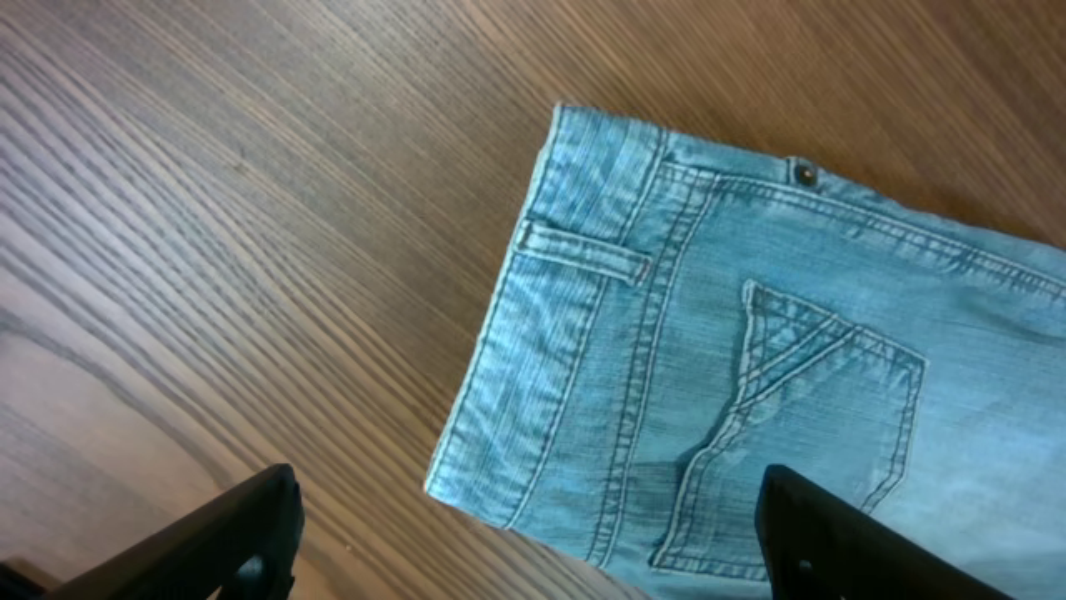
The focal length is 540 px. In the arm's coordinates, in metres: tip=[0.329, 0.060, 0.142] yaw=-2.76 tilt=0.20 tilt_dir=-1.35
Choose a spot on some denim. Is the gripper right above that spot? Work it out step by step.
Denim: at (750, 319)
Spot straight below the gripper: (521, 291)
Gap right in the image ≈ 0.102 m
Gap up in the image ≈ -0.012 m
Image right, in the arm's axes = (cos(yaw), sin(yaw)) = (cos(-2.76), sin(-2.76)) = (-0.928, -0.372)
Image up, in the arm's axes = (-sin(yaw), cos(yaw)) = (0.372, -0.928)
Move = gap right × image right + gap up × image up = 0.102 × (-0.928, -0.372) + (-0.012) × (0.372, -0.928) = (-0.099, -0.027) m
Target = tip + move = (0.329, 0.060) + (-0.099, -0.027) = (0.230, 0.033) m
Length of the move = √((-0.099)² + (-0.027)²) = 0.103 m
Lined up (within 0.02 m)? 0.103 ≥ 0.02, so no
